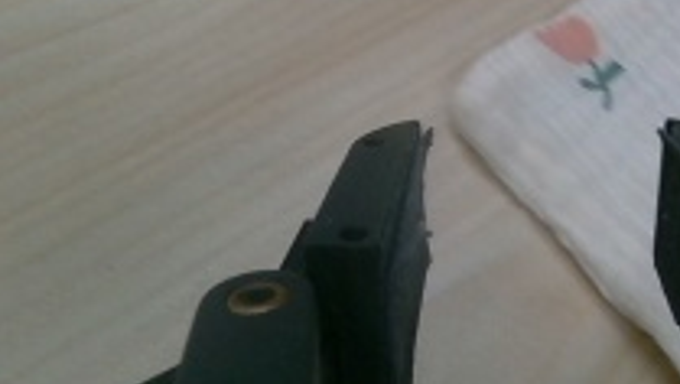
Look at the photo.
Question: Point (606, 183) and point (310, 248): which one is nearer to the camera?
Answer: Point (310, 248)

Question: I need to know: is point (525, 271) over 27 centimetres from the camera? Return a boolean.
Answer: False

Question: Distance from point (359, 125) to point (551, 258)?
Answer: 5.4 centimetres

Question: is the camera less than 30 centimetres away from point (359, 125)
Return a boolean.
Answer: True

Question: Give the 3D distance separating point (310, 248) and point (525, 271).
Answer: 9.3 centimetres

